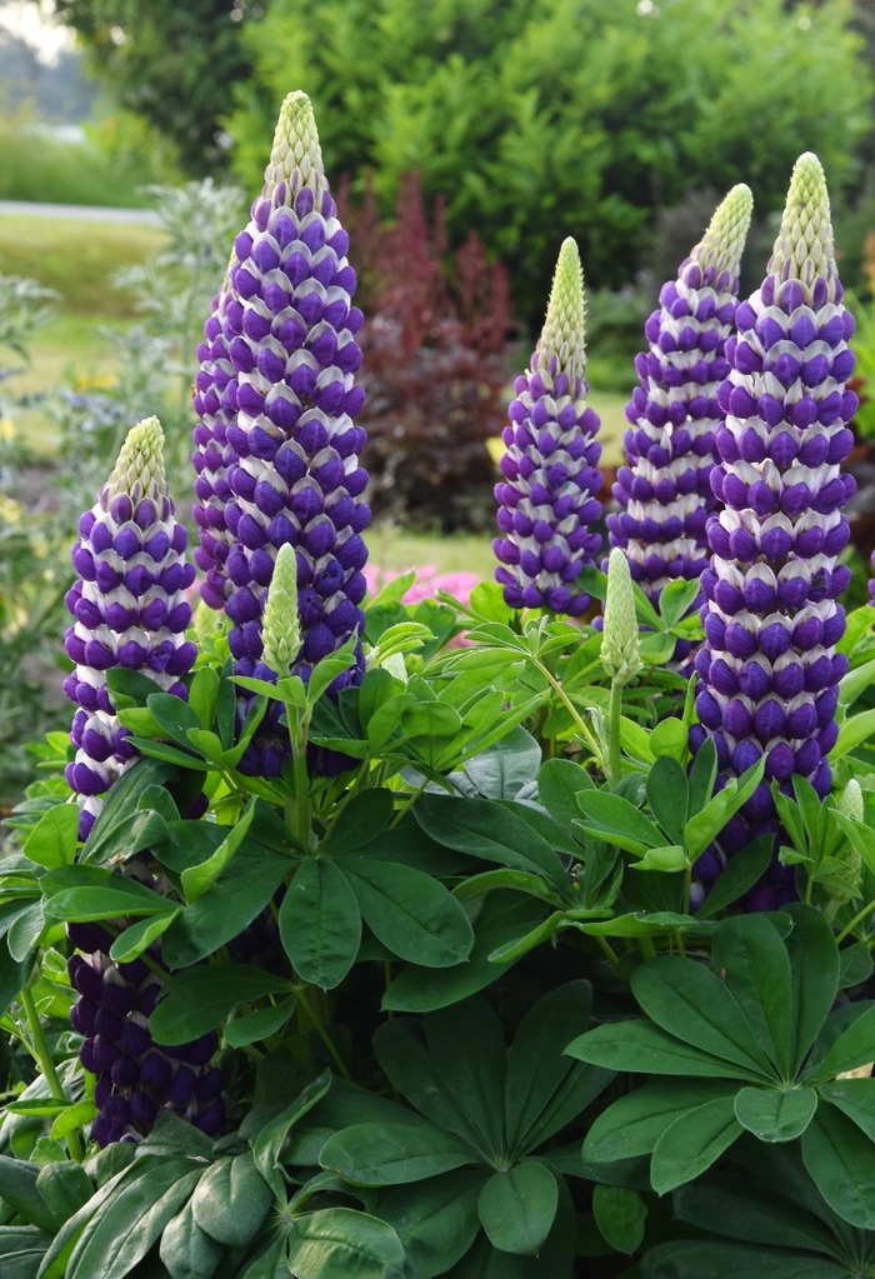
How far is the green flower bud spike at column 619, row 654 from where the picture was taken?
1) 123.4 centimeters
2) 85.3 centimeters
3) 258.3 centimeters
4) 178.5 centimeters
2) 85.3 centimeters
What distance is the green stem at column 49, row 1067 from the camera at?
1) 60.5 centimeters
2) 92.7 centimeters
2) 92.7 centimeters
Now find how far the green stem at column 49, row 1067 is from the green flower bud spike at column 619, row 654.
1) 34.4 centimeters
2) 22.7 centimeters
1) 34.4 centimeters
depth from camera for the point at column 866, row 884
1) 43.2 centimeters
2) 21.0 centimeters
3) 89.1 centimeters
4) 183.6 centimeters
3) 89.1 centimeters
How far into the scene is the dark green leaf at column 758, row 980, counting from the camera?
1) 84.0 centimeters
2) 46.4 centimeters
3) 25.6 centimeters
1) 84.0 centimeters
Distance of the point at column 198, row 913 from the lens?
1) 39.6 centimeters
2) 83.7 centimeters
2) 83.7 centimeters
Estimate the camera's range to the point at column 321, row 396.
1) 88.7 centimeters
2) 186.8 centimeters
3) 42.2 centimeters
1) 88.7 centimeters
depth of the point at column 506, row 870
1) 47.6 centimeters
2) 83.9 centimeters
2) 83.9 centimeters
